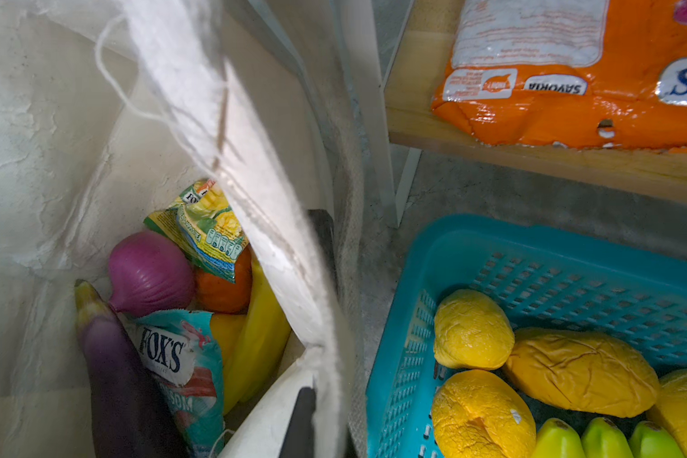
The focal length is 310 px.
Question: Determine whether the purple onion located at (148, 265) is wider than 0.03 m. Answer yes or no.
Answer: Yes

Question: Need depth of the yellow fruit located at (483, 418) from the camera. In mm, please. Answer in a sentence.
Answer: From the viewpoint of this photo, the yellow fruit located at (483, 418) is 200 mm away.

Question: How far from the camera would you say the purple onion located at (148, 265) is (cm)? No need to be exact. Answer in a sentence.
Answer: The distance between the lens and the purple onion located at (148, 265) is 24 cm.

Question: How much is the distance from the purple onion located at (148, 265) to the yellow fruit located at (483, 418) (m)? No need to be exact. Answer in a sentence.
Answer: Measured point to point, the purple onion located at (148, 265) and the yellow fruit located at (483, 418) are 0.26 m apart.

